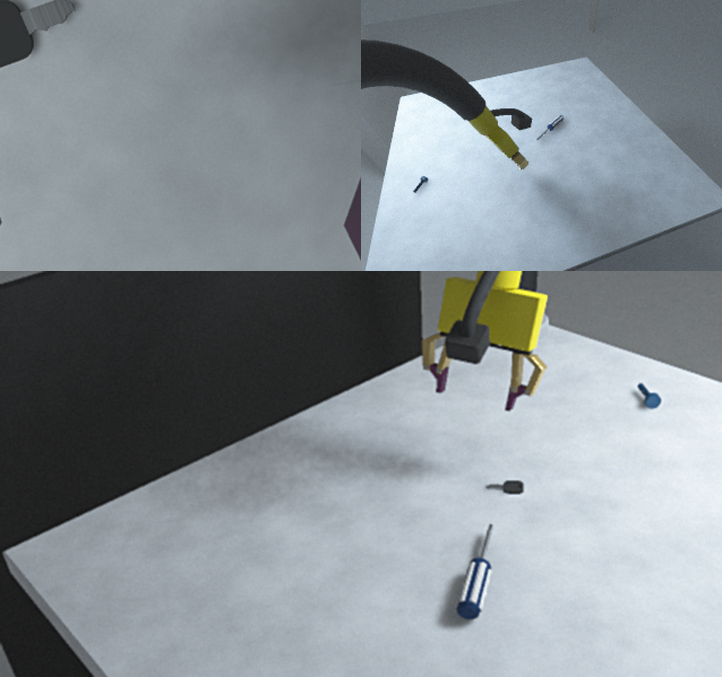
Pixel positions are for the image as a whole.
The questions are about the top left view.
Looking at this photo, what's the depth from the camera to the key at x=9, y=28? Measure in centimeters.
14.1 centimeters
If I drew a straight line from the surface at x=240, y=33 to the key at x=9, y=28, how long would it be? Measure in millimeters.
85 millimeters
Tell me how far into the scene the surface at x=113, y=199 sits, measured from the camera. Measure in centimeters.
16.7 centimeters
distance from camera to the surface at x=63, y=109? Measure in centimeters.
15.4 centimeters
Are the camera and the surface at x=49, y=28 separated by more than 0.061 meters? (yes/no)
Yes
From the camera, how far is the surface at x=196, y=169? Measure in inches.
6.6 inches
